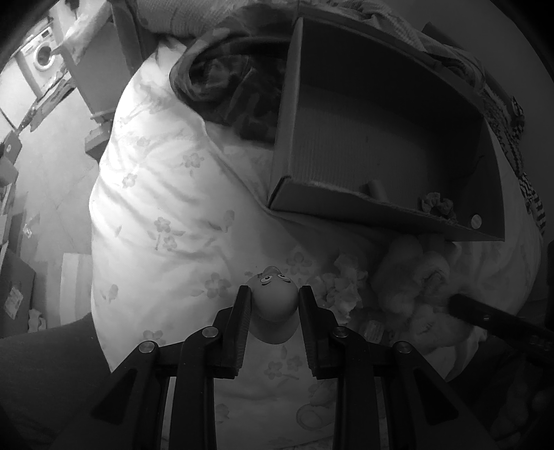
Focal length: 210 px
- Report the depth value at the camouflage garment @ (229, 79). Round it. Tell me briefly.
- Close to 19 cm.
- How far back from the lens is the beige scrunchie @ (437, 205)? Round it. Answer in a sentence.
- It's 22 cm away.
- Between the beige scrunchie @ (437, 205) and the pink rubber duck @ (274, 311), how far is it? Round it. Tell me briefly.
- Estimated: 26 cm.
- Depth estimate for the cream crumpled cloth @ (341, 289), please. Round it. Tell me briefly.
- Approximately 16 cm.
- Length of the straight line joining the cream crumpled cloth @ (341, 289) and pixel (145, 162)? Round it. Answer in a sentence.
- My estimate is 23 cm.
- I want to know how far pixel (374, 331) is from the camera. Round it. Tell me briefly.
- Roughly 17 cm.
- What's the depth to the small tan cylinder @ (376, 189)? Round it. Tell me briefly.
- Close to 21 cm.
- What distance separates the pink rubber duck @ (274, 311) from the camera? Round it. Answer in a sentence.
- I'd say 11 cm.
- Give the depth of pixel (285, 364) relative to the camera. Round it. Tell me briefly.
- Maybe 16 cm.
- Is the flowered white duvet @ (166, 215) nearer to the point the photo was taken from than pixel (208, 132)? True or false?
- True.
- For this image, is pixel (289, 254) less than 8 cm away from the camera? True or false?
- False.
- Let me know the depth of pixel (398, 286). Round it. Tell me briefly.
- 15 cm, roughly.
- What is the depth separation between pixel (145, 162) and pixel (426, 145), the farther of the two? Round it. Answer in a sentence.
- Pixel (426, 145) is farther by 5 cm.
